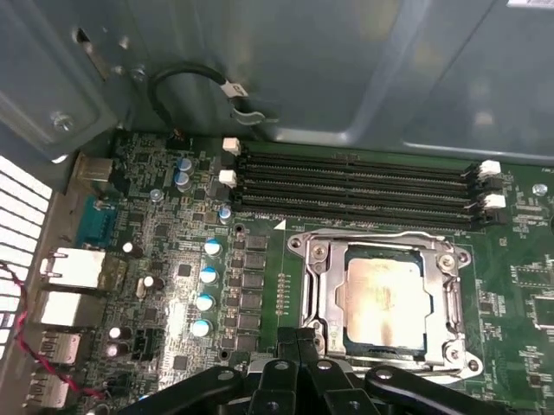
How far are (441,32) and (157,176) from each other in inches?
6.23

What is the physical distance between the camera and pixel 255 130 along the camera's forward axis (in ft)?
0.677

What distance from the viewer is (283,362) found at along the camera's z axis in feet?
0.377

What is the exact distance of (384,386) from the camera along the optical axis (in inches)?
4.09

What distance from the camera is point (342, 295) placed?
17.7 centimetres

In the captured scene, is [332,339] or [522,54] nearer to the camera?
[522,54]

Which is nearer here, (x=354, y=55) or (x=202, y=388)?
(x=202, y=388)

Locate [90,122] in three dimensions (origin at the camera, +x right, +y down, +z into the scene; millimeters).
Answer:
(-79, -38, 146)

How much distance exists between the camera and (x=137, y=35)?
14.2 cm

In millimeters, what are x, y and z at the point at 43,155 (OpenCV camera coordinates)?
(-100, -24, 147)

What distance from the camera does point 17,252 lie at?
13.9cm

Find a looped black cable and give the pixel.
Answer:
(185,67)

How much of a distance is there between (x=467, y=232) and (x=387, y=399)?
5.08 inches

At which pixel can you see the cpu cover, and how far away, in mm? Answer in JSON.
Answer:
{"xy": [325, 258], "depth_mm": 185}

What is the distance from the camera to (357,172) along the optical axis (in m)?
0.205

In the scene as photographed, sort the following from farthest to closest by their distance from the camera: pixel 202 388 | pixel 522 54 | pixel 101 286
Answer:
pixel 101 286 > pixel 522 54 > pixel 202 388

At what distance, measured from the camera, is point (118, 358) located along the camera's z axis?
16.9 centimetres

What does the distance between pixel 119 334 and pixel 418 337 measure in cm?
14.6

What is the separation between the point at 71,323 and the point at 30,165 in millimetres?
70
